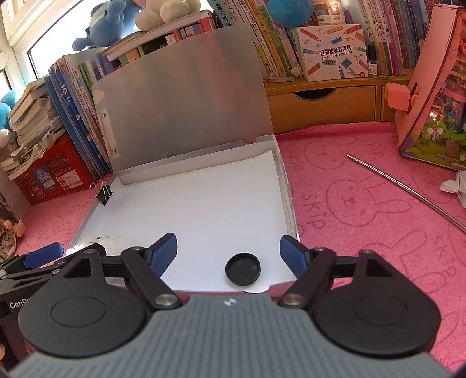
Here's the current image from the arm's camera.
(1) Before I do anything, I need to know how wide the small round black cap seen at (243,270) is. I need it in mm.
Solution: 33 mm
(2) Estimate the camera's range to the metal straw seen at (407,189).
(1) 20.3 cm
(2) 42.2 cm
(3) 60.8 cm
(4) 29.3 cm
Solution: 1
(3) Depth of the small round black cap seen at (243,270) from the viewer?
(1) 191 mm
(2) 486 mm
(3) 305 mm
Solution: 1
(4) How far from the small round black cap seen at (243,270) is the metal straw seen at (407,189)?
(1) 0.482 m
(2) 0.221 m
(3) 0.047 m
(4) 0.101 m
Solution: 2
